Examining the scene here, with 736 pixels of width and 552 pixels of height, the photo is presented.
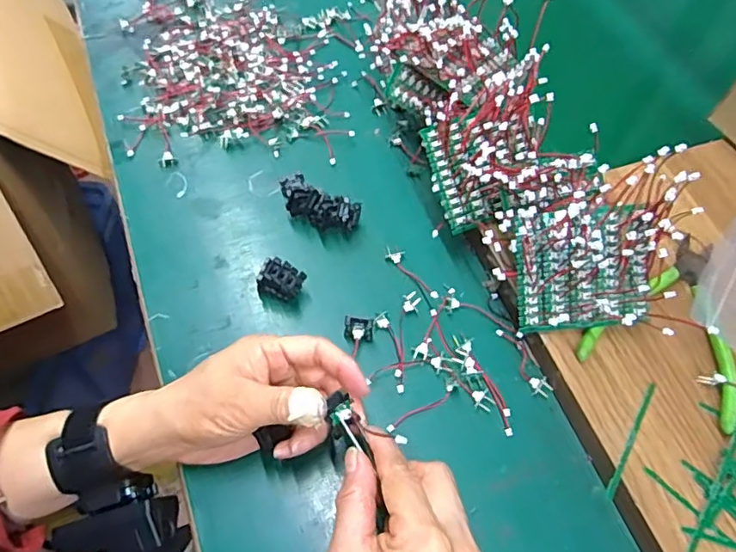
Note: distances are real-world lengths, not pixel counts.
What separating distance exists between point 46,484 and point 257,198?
0.26m

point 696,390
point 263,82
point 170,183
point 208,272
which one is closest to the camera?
point 696,390

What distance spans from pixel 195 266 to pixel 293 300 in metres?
0.08

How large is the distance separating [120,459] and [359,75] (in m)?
0.40

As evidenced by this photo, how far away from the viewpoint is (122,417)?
331mm

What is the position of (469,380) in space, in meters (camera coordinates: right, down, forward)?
(0.072, 0.074, 0.392)

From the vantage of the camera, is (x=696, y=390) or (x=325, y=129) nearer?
(x=696, y=390)

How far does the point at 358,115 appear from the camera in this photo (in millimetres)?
522

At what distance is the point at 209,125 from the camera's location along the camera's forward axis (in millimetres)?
500

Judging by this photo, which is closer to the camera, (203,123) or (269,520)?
(269,520)

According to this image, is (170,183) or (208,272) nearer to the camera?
(208,272)

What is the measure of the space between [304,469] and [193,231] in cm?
21.0

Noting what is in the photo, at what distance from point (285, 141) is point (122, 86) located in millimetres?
171

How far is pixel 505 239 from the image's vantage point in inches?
14.60

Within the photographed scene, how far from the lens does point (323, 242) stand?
1.481 ft

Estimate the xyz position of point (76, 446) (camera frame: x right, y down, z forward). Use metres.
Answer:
(-0.170, 0.100, 0.323)

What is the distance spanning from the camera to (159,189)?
47.2 cm

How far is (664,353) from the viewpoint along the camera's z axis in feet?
1.26

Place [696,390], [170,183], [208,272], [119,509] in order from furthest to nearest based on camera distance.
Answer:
[170,183] → [208,272] → [696,390] → [119,509]

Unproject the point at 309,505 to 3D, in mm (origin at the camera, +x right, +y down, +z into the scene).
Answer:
(-37, 146, 352)

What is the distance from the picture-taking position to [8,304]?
1.685 ft

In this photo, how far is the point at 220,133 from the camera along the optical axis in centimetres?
49.7

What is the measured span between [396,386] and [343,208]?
0.14 meters
